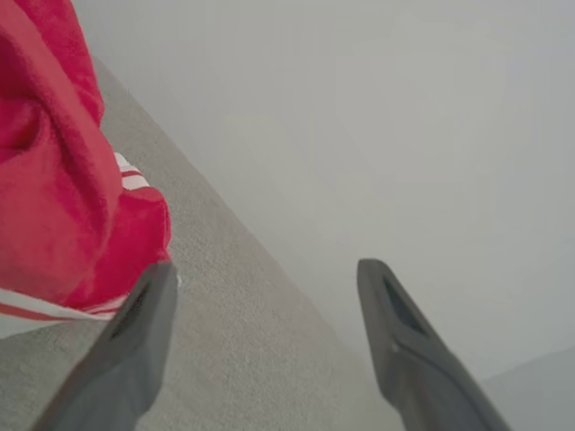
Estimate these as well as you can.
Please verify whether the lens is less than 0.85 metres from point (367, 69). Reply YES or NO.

YES

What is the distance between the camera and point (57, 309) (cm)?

15.8 centimetres

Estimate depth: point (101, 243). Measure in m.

0.164 metres

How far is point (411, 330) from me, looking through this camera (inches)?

3.1 inches

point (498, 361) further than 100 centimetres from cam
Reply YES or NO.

NO

